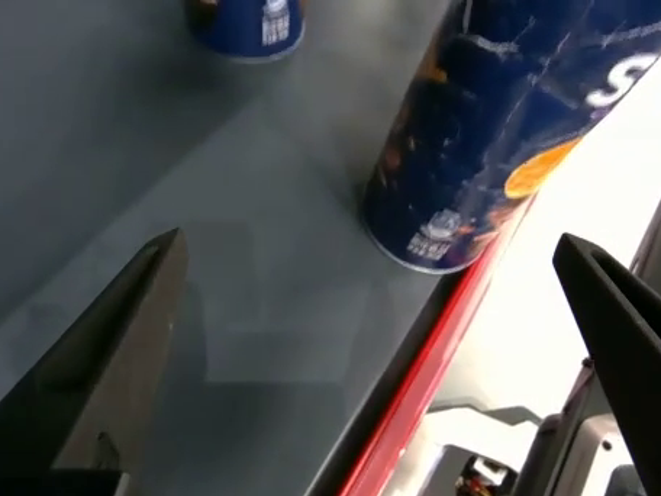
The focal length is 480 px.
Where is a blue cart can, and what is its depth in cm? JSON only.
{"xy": [534, 63], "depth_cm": 12.0}
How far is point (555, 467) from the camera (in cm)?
38.3
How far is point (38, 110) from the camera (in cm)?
22.7
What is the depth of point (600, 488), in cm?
35.5
